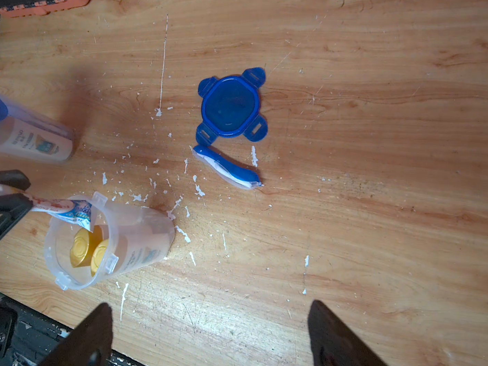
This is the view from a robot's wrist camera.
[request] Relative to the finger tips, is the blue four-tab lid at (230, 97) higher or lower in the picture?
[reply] higher
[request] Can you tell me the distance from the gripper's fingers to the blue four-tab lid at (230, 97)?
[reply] 29.5 centimetres
